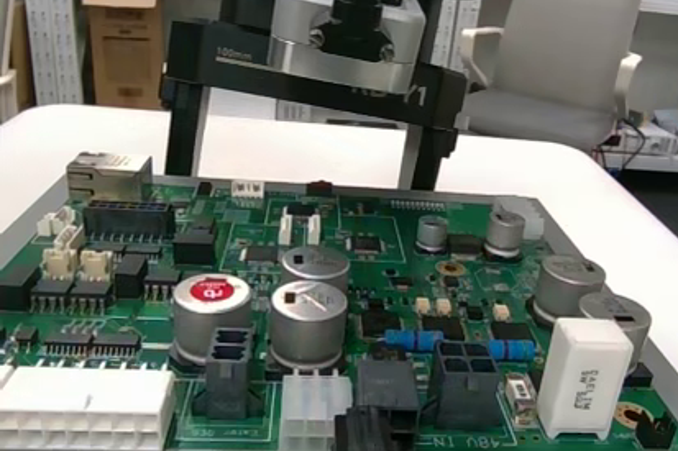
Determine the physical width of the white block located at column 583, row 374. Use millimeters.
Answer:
Probably around 16 mm.
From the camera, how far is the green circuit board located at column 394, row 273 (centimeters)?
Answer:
Depth: 19.6 cm.
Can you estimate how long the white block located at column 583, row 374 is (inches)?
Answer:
About 1.0 in, I think.
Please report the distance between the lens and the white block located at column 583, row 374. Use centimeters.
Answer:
I'd say 13.2 cm.
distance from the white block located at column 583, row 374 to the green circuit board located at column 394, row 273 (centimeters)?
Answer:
Best guess: 7.7 cm.
